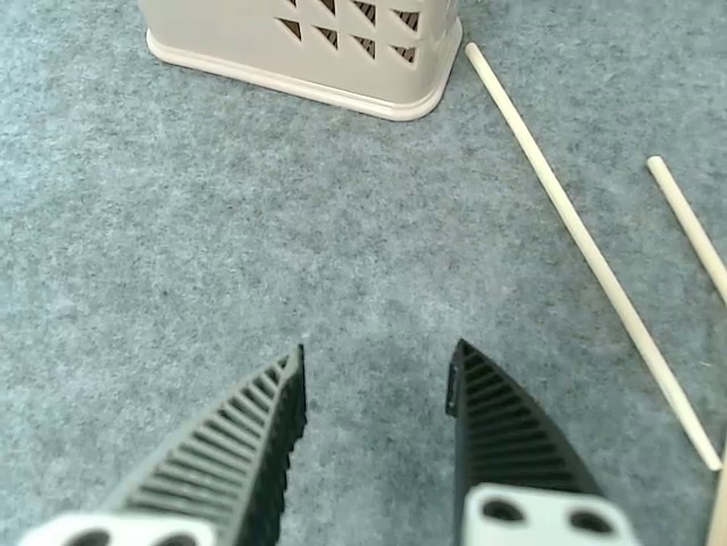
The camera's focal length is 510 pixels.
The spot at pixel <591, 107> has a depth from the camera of 0.233 m.
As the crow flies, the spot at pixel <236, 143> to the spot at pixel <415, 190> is 0.083 m.
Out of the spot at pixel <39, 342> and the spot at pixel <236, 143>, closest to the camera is the spot at pixel <39, 342>.
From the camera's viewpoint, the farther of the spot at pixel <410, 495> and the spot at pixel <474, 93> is the spot at pixel <474, 93>.
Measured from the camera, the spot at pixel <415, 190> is 0.218 m away.
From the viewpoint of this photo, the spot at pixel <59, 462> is 0.179 m away.
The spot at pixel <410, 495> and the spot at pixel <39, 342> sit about 0.149 m from each other.
